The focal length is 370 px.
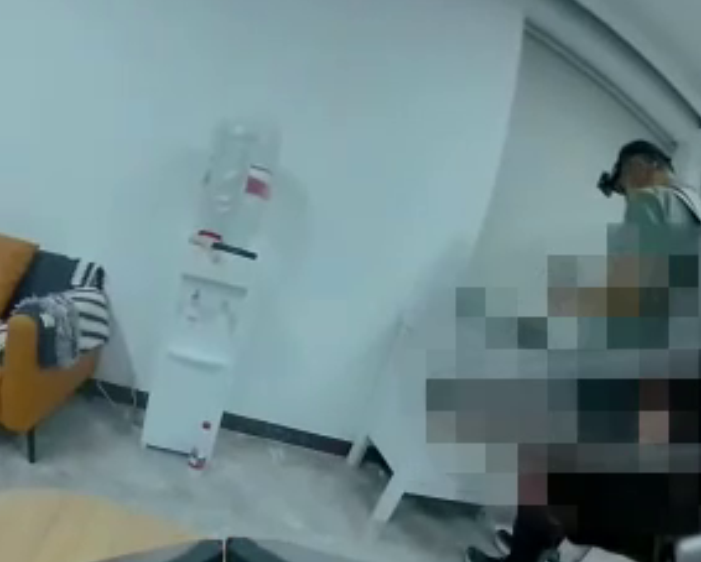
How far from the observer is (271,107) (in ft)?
5.120

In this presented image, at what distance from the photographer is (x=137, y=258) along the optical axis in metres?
1.434

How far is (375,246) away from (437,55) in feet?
3.148

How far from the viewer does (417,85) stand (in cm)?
175.0

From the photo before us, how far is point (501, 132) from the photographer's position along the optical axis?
190.7 cm

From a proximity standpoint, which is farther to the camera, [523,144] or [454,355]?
[523,144]

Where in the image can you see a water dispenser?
[229,276]

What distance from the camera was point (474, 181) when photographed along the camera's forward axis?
1877 mm

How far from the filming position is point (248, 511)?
44.22 inches

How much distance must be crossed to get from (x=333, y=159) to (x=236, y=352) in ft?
3.037

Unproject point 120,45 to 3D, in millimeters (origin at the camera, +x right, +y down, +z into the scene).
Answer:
(-886, -1078, 1334)

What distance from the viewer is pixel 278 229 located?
1612mm

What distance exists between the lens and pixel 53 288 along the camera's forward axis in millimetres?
1223

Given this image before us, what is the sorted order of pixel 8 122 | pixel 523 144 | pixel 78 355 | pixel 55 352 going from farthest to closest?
pixel 523 144 > pixel 8 122 > pixel 78 355 > pixel 55 352

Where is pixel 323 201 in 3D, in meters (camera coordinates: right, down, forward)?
(-0.110, -0.343, 1.661)

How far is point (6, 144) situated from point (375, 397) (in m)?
2.105

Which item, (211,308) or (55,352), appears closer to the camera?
(55,352)

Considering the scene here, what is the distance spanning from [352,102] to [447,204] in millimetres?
615
